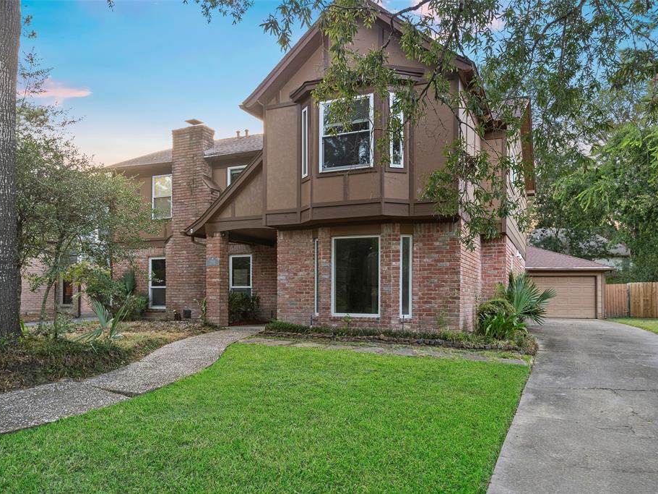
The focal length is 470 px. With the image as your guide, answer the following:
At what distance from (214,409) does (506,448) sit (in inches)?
118

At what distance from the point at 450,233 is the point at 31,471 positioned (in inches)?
333

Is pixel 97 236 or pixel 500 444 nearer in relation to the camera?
pixel 500 444

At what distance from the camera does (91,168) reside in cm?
857

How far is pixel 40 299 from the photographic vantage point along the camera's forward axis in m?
20.4

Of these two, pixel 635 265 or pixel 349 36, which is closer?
pixel 349 36

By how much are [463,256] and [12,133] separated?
28.1ft

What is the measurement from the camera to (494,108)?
23.3 ft

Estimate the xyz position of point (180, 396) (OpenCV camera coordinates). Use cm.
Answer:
(-176, 178, 568)

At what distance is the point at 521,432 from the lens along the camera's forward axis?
4.83 meters

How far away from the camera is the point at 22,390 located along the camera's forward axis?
19.0 ft

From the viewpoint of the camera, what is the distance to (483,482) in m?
3.59

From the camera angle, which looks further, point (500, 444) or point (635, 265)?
point (635, 265)

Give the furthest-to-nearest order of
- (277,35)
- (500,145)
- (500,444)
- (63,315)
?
(500,145) > (63,315) > (277,35) > (500,444)

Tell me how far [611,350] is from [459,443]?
7939mm

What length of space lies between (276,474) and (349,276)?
7.57 m

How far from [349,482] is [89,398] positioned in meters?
3.68

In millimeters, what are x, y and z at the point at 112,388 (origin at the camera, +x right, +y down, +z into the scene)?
(-2765, 1798, 6097)

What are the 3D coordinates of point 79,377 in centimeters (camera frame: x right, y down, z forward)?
(-341, 178, 652)

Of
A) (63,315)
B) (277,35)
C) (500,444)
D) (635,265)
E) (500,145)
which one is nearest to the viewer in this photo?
(500,444)

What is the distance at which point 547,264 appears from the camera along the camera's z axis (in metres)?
22.2

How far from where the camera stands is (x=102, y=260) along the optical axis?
338 inches

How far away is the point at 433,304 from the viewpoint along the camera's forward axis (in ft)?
33.7
